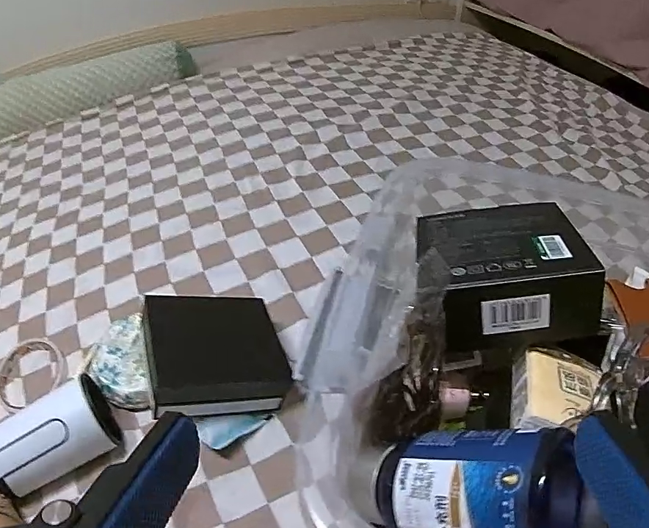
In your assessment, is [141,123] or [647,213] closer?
[647,213]

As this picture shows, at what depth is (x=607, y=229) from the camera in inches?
10.52

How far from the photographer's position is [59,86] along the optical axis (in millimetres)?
771

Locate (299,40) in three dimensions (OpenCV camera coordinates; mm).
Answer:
(-76, -556, 1031)

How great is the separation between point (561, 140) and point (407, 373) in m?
0.715

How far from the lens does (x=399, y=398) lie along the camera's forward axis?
0.616 feet

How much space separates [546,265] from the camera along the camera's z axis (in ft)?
0.677

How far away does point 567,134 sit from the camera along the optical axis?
745mm

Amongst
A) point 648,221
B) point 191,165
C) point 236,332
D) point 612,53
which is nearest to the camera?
point 648,221

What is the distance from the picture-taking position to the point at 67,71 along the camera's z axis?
78.7 cm

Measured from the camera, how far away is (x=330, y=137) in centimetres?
70.1

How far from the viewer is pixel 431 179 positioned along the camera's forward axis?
0.931 feet

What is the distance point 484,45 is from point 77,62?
1040mm

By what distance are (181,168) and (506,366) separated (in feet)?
1.808

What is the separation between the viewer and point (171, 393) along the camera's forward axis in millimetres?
311

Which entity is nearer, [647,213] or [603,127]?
[647,213]

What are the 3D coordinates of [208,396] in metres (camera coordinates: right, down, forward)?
(-0.091, 0.100, 0.328)

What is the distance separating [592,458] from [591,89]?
3.560 feet

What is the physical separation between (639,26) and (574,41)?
0.675ft

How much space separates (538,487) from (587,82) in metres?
1.121

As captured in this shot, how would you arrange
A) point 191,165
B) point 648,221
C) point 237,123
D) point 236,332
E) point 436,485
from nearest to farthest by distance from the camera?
point 436,485 → point 648,221 → point 236,332 → point 191,165 → point 237,123

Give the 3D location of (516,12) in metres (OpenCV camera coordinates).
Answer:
(0.522, -0.730, 1.061)
